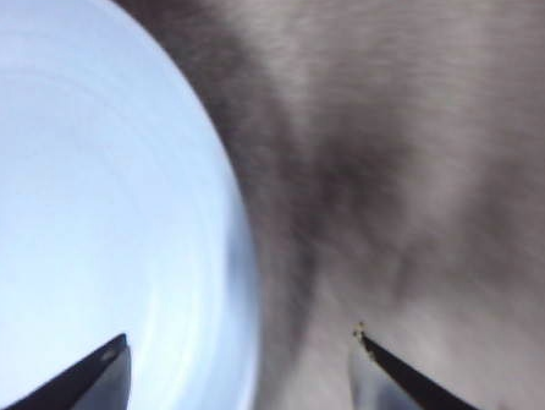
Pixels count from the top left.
forward reach from the gripper tips to the plate at pixel (x=42, y=200) = 82 mm
lateral correction for the plate at pixel (x=42, y=200) = left
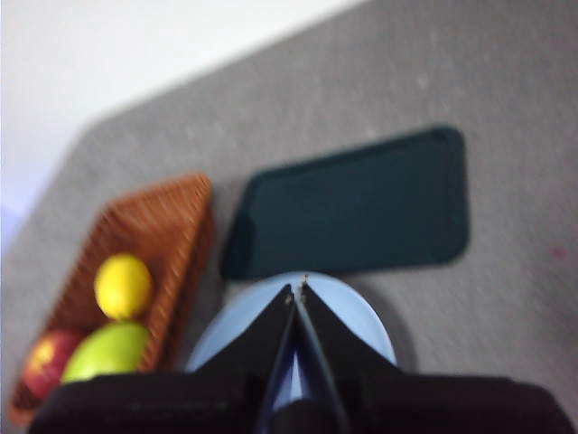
forward reach from the gripper tips to the red apple at pixel (x=51, y=353) = 245 mm
lateral correction for the green pear-like fruit at pixel (x=113, y=350) = left
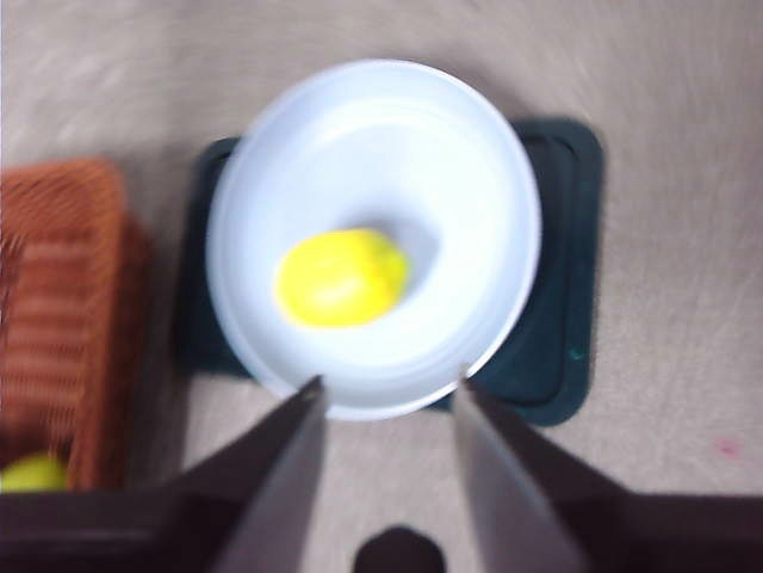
forward reach from the gripper tips to the lemon at pixel (x=342, y=277) = 140 mm
lateral correction for the black tray at pixel (x=537, y=373) = right
